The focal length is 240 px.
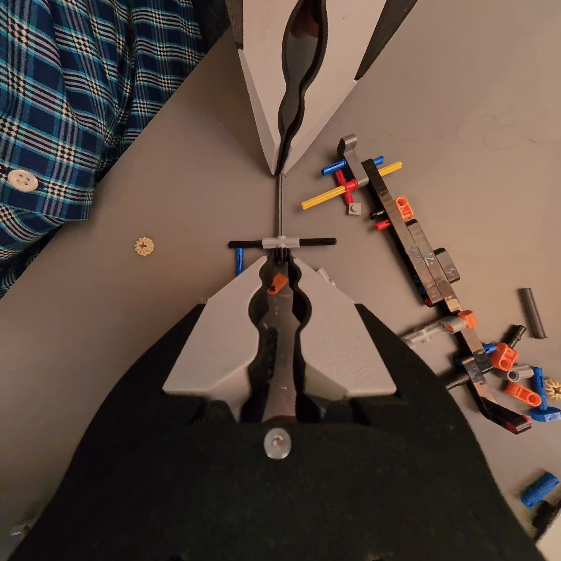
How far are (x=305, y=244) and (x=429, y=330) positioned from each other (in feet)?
0.303

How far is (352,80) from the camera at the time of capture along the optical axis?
117mm

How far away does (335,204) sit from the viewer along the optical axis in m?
0.162

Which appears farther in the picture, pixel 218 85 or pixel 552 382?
pixel 218 85

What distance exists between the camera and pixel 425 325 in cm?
15.1

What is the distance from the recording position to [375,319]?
8.7 cm

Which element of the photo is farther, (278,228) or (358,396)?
(278,228)

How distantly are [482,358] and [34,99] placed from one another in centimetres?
27.3

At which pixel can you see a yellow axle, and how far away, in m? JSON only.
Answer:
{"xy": [327, 194], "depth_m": 0.152}

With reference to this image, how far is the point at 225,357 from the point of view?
0.072m

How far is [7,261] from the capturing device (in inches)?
6.21

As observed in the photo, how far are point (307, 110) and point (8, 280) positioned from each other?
9.74 inches

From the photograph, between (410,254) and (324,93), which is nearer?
(324,93)

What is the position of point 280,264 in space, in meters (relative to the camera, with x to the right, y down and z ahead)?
(0.000, -0.011, 0.159)

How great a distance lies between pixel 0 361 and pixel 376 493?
242 millimetres

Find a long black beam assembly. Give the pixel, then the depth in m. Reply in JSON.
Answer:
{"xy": [410, 242], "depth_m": 0.147}

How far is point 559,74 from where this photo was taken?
162 mm

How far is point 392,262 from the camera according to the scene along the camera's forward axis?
0.513 ft

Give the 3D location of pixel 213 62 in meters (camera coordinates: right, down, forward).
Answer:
(-0.050, -0.163, 0.176)
